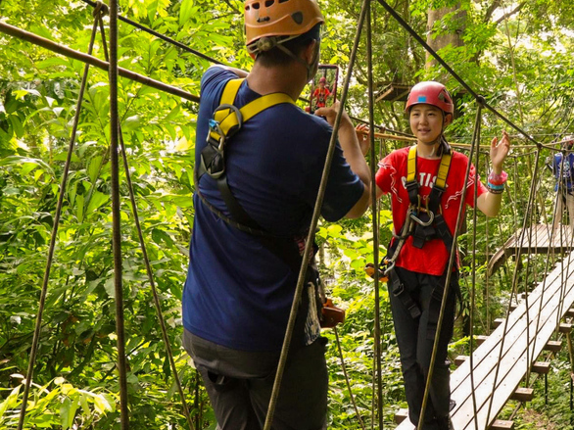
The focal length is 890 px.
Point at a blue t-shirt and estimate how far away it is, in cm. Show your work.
Pixel: (275, 202)
Endpoints: (228, 347), (283, 104)
Size in pixels = √((283 − 228)² + (347 − 104)²) = 249 px
Real size ≈ 65.8 cm
Distance = focal length × real size / size in pixels = 890 × 65.8 / 249 = 235.2 cm
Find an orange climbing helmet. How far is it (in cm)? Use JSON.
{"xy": [278, 16], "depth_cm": 239.1}
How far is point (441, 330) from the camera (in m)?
3.46
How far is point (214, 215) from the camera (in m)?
2.44
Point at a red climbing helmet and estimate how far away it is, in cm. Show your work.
Pixel: (430, 96)
Endpoints: (408, 94), (451, 99)
Size in pixels = √((451 − 408)² + (99 − 94)²) = 43 px
Real size ≈ 17.3 cm
Distance = focal length × real size / size in pixels = 890 × 17.3 / 43 = 358.1 cm
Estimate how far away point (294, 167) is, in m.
2.32
